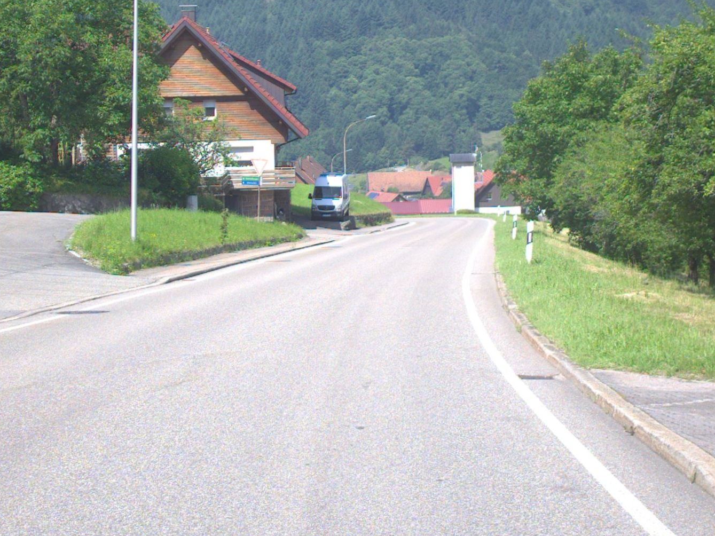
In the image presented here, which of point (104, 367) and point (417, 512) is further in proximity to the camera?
point (104, 367)

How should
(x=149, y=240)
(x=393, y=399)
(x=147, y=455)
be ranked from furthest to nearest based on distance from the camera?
(x=149, y=240), (x=393, y=399), (x=147, y=455)

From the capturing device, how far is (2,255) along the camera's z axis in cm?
3992

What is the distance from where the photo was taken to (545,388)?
52.6 feet

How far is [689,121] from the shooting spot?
112ft

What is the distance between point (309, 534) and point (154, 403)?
5811 mm

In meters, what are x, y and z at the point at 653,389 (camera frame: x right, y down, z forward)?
(2.50, 1.02, 15.56)

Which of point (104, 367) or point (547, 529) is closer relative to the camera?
point (547, 529)

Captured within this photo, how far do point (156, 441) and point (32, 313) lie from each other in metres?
15.4

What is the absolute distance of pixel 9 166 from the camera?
79.0m

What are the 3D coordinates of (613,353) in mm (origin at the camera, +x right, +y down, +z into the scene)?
(2430, 803, 17466)

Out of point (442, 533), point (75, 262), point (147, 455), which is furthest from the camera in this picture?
point (75, 262)

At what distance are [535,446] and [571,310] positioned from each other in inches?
449

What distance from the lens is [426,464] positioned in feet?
37.0

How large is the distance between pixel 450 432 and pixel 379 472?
2.10 m

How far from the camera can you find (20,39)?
76.8 meters

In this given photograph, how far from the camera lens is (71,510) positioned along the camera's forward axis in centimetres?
929

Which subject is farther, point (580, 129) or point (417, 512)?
point (580, 129)

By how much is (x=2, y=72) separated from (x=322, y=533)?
7127 centimetres

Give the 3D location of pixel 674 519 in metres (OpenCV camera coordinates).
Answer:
(1.62, 1.28, 9.44)

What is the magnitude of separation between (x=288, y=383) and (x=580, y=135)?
210ft

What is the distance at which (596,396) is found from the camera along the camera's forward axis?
50.5 feet

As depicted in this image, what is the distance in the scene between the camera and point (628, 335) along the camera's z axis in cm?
1926
